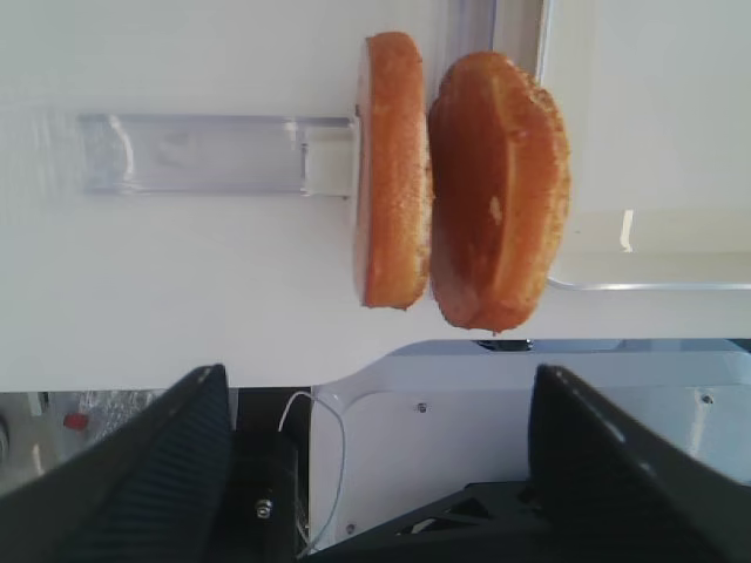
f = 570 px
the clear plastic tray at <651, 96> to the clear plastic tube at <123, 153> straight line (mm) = 230
